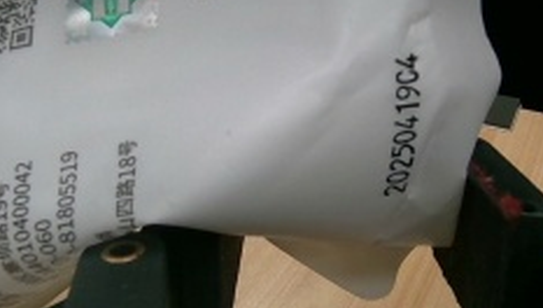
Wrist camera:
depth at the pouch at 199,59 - 0.066 m
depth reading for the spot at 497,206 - 0.067 m
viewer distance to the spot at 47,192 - 0.066 m
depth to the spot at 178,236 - 0.069 m
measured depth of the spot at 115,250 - 0.065 m
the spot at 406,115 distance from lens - 0.064 m
